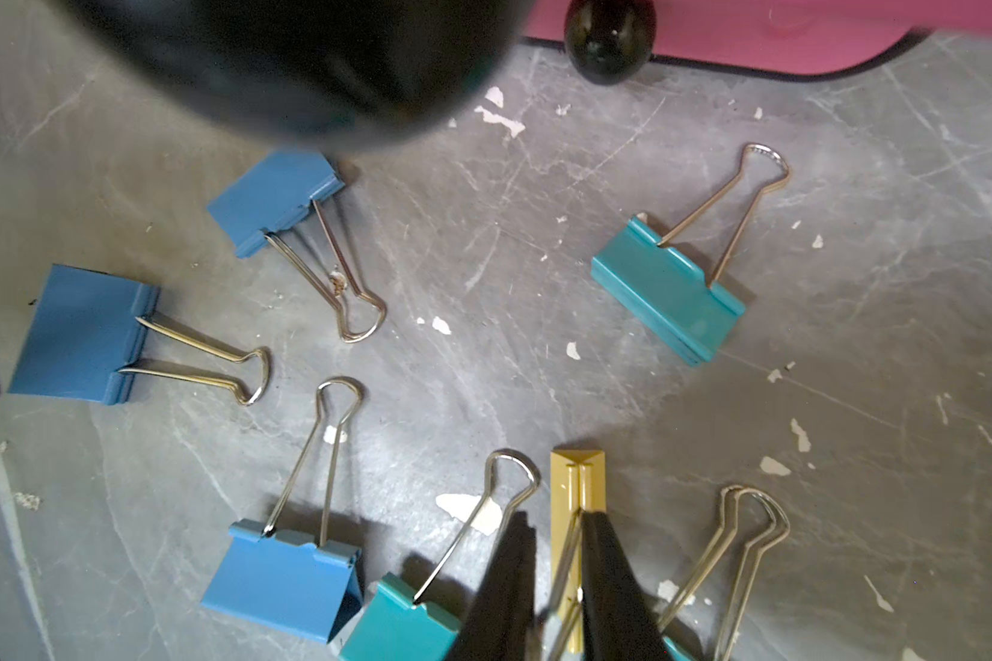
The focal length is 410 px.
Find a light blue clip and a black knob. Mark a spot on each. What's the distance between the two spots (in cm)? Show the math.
Light blue clip: at (656, 281), depth ≈ 14.3 cm
Black knob: at (607, 20), depth ≈ 12.7 cm
Difference in the image plane ≈ 7.8 cm
Depth difference = 14.3 - 12.7 = 1.6 cm
Straight-line distance = sqrt(difference in the image plane^2 + depth difference^2) = sqrt(7.8^2 + 1.6^2) = 8.0 cm
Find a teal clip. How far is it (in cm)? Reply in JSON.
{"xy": [407, 629], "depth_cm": 13.9}
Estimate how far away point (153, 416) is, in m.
0.176
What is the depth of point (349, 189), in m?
0.179
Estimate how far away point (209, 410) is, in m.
0.174
